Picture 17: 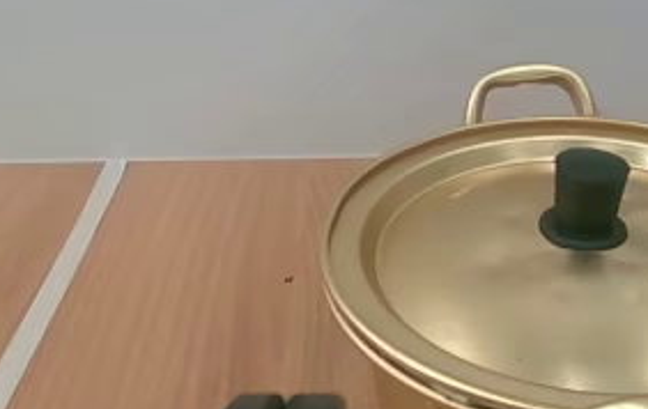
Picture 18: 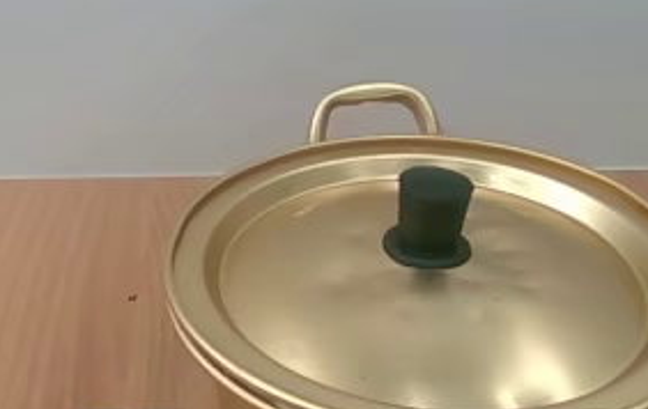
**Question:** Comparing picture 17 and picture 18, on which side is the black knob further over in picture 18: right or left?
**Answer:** Left.

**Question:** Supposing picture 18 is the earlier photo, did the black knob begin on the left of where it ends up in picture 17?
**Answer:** Yes.

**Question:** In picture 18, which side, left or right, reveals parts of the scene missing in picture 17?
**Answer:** Right.

